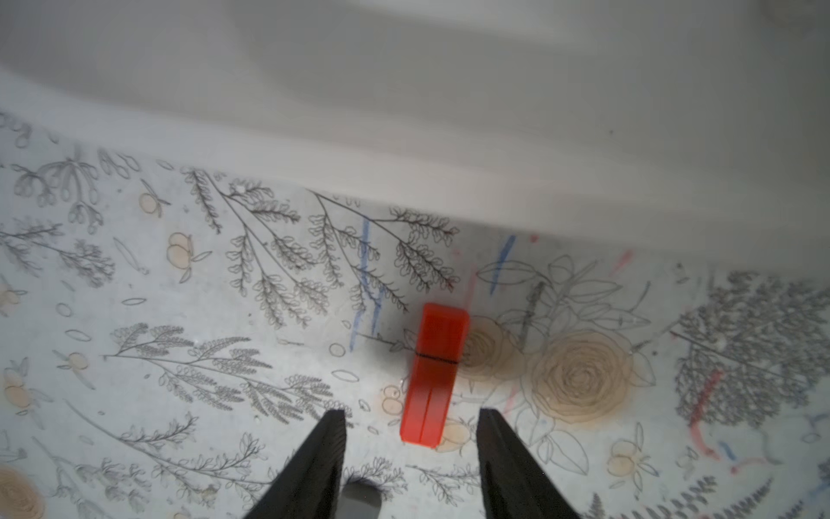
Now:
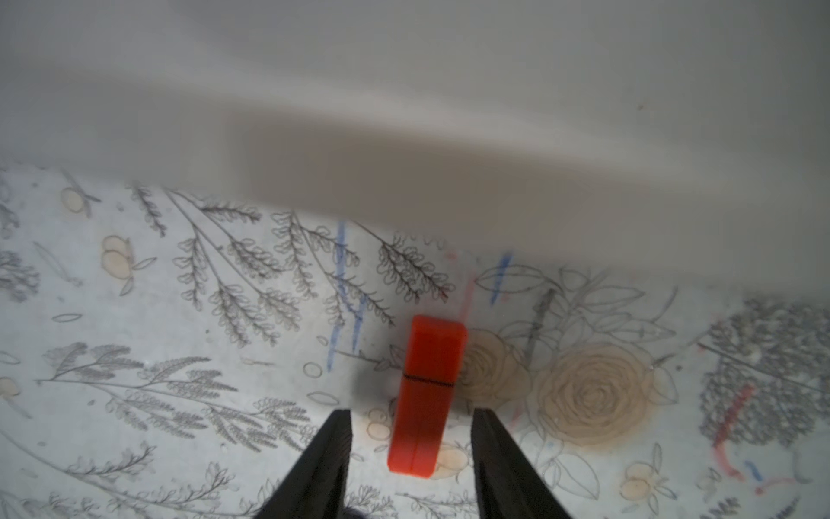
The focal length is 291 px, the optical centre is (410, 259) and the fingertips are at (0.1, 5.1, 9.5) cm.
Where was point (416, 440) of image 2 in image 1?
[424, 414]
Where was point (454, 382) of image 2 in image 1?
[458, 362]
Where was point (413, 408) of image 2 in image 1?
[422, 386]
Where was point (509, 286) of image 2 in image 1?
[506, 279]
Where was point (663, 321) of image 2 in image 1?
[639, 311]
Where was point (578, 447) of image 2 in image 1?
[568, 425]
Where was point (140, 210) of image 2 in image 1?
[202, 211]
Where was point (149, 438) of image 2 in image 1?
[193, 410]
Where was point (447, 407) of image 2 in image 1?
[451, 385]
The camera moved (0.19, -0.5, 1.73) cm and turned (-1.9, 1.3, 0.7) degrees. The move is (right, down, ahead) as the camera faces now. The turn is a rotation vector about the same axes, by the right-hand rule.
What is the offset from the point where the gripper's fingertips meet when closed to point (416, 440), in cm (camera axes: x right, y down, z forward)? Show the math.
In image 1: (424, 414)
Lens distortion: small
Corrected for the turn = (424, 414) rotated by (1.9, -1.3, -0.7) degrees = (419, 402)
Parallax in y = 402 − 440 = -38 px
Pixels from centre = 402 − 259 = 143 px
Depth = (focal length × move down − pixels from centre × move ahead) / parallax = (291 × (-0.5) − 143 × 1.73) / (-38) = (-145.5 − 247.39) / (-38) = -392.89 / (-38) = 10.3 cm
Right of the camera ≈ 0.2 cm
Down from the camera ≈ 6.0 cm
From the fingertips = (right, down, depth) − fingertips = (0.2, 6.0, 10.3) − (0.1, 5.1, 9.5) = (0.1, 0.9, 0.8) cm
Between the fingers? maybe
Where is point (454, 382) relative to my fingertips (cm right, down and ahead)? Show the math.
In image 1: (458, 362)
Lens distortion: small
Corrected for the turn = (458, 362) rotated by (1.9, -1.3, -0.7) degrees = (452, 350)
Parallax in y = 350 − 382 = -32 px
Pixels from centre = 350 − 259 = 91 px
Depth = (focal length × move down − pixels from centre × move ahead) / parallax = (291 × (-0.5) − 91 × 1.73) / (-32) = (-145.5 − 157.43) / (-32) = -302.93 / (-32) = 9.5 cm
Right of the camera ≈ 1.4 cm
Down from the camera ≈ 3.7 cm
From the fingertips = (right, down, depth) − fingertips = (1.4, 3.7, 9.5) − (0.1, 5.1, 9.5) = (1.3, -1.4, 0.0) cm
Between the fingers? maybe
